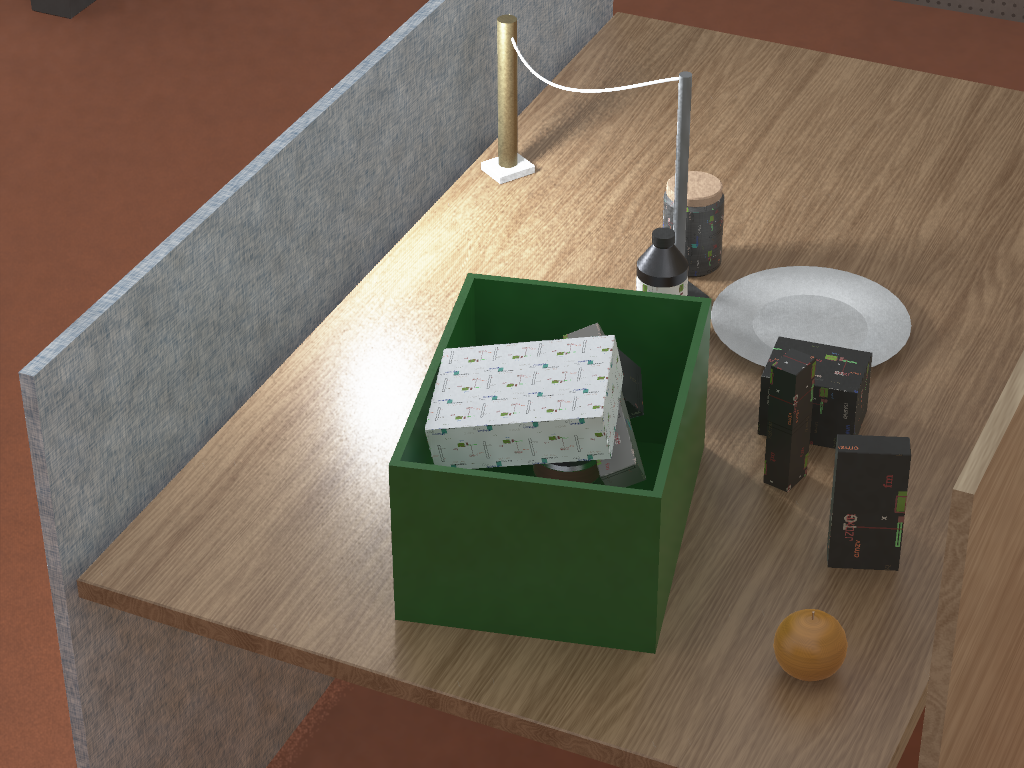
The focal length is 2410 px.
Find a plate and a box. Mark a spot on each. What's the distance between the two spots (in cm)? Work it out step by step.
Plate: pixel (809, 312), depth ≈ 325.7 cm
Box: pixel (525, 403), depth ≈ 268.7 cm
Gap across the image ≈ 40.5 cm
Depth gap = 325.7 - 268.7 = 57.0 cm
Distance = sqrt(gap across the image^2 + depth gap^2) = sqrt(40.5^2 + 57.0^2) = 69.9 cm
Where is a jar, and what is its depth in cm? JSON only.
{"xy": [699, 221], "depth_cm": 328.0}
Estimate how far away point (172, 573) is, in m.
2.814
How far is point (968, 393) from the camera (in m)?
3.106
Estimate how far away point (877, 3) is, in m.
5.495
